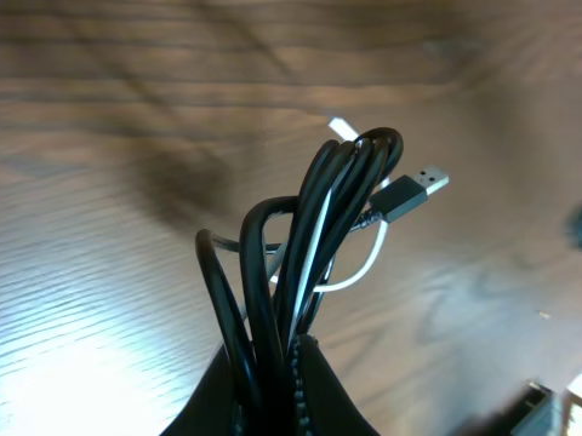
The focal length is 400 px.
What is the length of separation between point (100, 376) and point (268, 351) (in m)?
0.179

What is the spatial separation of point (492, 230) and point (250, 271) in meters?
0.404

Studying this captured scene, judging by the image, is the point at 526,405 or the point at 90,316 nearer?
the point at 90,316

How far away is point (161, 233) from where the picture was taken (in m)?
0.223

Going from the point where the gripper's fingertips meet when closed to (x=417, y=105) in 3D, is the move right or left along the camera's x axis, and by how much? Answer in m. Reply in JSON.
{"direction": "right", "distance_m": 0.111}

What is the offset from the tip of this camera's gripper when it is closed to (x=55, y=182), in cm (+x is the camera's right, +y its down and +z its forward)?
(-11.1, -5.2, 9.4)

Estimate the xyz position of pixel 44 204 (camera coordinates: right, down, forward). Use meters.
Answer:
(-0.122, -0.007, 0.187)

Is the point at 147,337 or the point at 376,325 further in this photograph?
the point at 376,325

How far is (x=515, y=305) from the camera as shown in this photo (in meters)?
0.474

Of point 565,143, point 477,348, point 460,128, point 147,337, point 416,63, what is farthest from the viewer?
point 565,143

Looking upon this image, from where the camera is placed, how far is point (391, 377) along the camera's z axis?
35.9cm

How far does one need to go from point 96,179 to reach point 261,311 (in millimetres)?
157

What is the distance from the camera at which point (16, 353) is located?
188 millimetres

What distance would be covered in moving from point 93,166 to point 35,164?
0.026 metres

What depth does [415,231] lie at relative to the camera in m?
0.352

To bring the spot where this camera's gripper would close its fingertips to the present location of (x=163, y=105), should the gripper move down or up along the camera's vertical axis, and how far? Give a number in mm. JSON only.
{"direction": "up", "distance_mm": 96}

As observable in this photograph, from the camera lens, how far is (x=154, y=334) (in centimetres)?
22.8

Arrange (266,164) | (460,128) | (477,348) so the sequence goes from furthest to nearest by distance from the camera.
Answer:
(477,348)
(460,128)
(266,164)

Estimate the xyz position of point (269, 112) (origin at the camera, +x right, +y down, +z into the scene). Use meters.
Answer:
(-0.014, -0.068, 0.254)

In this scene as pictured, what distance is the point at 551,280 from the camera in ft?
1.707

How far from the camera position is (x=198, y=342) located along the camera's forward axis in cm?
24.5

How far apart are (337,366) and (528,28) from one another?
0.387 meters

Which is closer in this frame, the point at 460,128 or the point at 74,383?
the point at 74,383

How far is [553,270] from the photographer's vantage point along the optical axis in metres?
0.519

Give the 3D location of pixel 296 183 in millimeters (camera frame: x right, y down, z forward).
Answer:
(3, -24, 272)

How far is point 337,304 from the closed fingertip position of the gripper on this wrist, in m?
0.221

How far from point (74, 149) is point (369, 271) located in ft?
0.757
